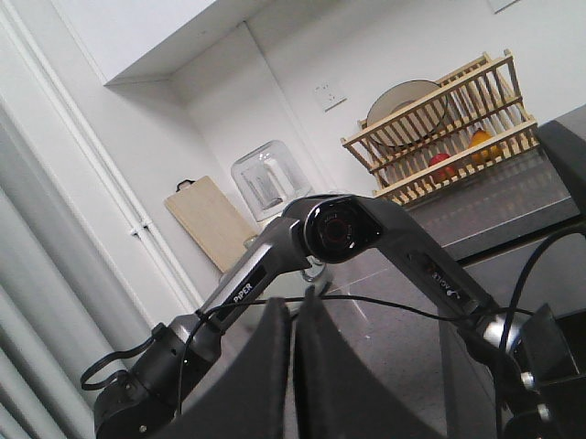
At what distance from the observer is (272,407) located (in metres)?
0.067

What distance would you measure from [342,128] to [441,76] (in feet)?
1.108

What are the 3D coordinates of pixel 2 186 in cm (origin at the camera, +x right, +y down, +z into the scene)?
(-56.9, -3.0, 89.1)

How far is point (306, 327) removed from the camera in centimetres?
9.5

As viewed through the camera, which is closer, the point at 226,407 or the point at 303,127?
the point at 226,407

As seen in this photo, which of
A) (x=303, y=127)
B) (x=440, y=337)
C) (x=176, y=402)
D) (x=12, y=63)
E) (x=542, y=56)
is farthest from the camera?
(x=303, y=127)

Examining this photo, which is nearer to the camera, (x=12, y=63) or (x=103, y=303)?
(x=103, y=303)

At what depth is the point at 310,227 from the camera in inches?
16.21

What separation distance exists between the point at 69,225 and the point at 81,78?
0.457m

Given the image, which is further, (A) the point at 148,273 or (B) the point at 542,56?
(B) the point at 542,56

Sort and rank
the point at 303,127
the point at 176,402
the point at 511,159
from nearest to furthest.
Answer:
the point at 176,402, the point at 511,159, the point at 303,127

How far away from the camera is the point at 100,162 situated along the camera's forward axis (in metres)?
1.113

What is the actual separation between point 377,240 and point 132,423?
0.265 meters

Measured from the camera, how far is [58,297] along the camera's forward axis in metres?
0.876

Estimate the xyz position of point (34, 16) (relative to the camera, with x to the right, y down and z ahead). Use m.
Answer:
(-0.663, -0.475, 1.166)

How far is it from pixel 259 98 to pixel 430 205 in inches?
26.87

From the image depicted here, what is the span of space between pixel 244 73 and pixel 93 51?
18.14 inches

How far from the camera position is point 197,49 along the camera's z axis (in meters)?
1.470

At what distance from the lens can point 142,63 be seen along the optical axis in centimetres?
130.1

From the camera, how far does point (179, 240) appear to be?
124.3 cm

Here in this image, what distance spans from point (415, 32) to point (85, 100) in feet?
3.127

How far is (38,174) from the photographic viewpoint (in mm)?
964

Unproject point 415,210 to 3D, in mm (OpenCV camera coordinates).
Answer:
(328, 25, 1218)
